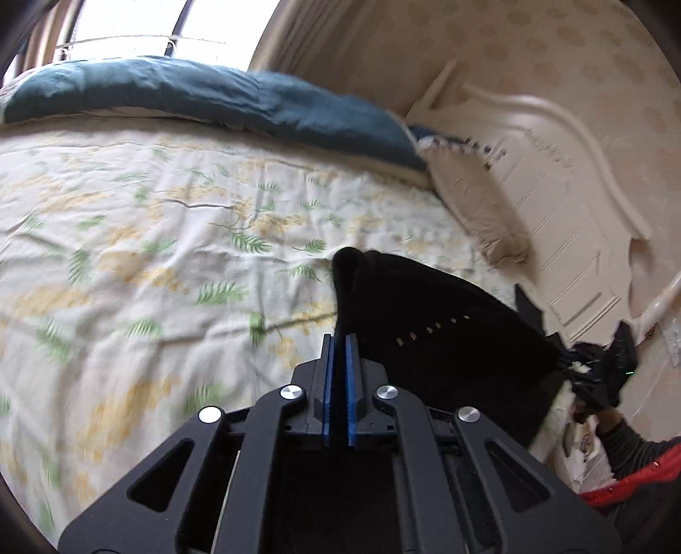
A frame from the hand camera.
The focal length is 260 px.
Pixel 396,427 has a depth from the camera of 63 mm.
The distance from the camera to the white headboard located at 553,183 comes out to 719 mm.
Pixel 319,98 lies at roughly 613 mm from the camera.
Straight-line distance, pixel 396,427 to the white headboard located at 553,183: 1122 mm.
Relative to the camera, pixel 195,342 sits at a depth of 191 mm.
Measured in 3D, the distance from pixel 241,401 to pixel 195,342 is 62 mm.
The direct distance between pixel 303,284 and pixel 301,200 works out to 184 mm.
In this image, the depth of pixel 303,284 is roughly 299 mm.
